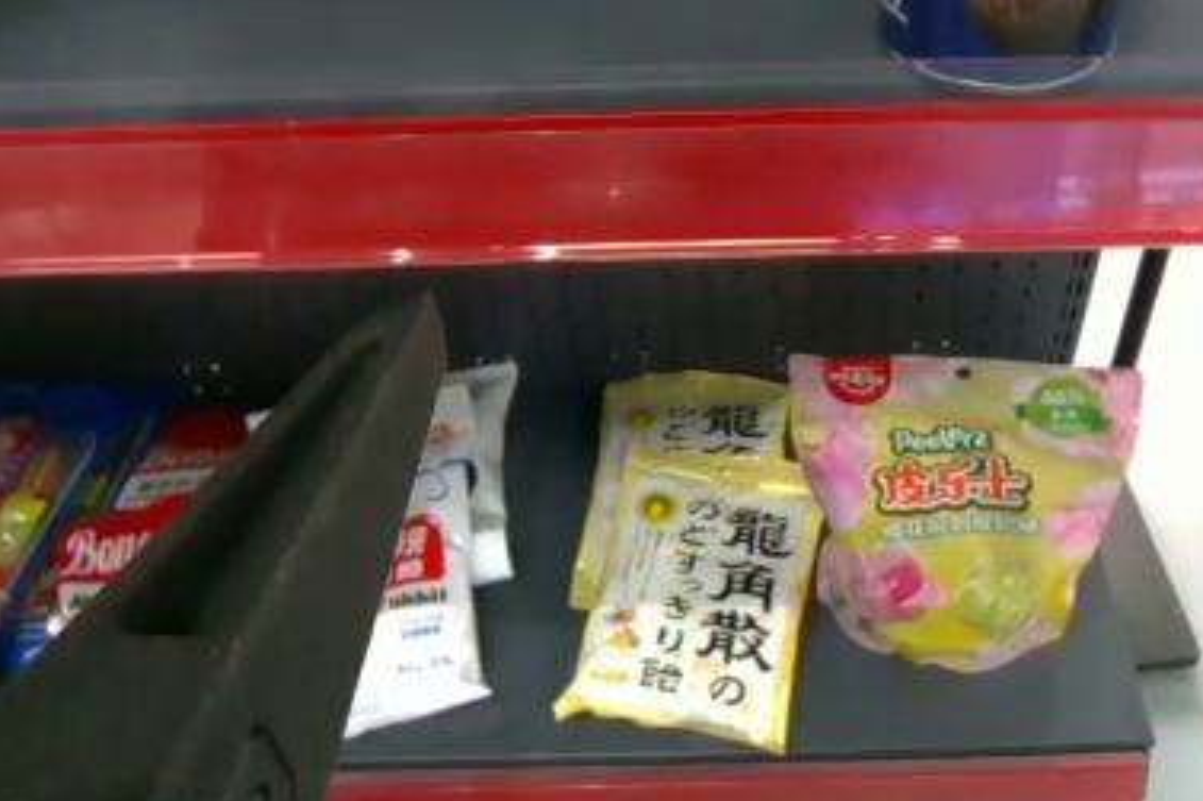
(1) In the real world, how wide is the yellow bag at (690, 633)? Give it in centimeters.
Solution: Probably around 11.9cm.
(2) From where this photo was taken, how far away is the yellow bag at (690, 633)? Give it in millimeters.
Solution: That's 625mm.
